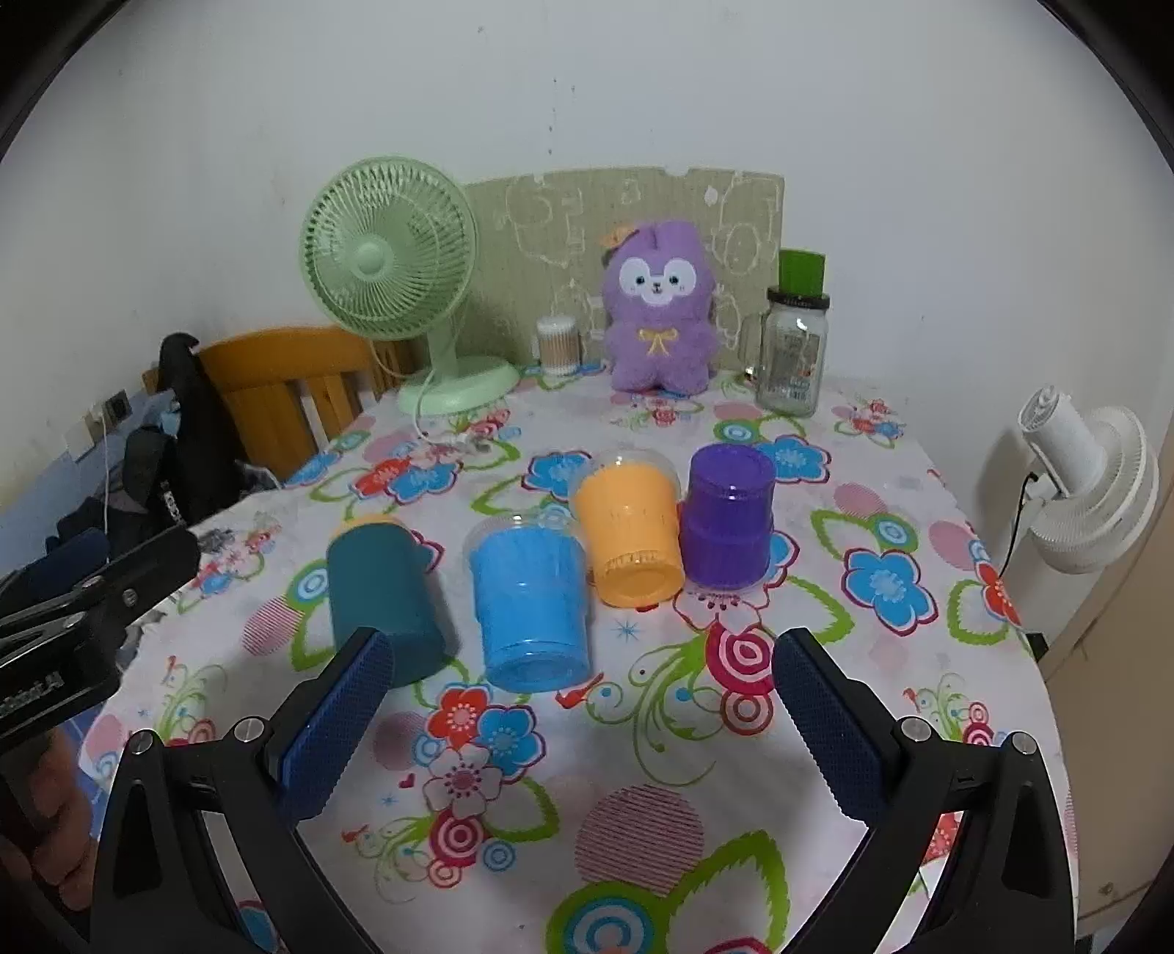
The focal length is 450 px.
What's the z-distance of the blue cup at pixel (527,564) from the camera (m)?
0.23 metres.
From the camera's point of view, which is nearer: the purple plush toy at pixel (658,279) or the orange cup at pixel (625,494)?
The orange cup.
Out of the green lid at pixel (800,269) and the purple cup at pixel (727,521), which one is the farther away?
The green lid.
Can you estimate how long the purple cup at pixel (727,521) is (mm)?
91 millimetres.
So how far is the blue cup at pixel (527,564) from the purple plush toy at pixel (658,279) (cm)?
40 centimetres.
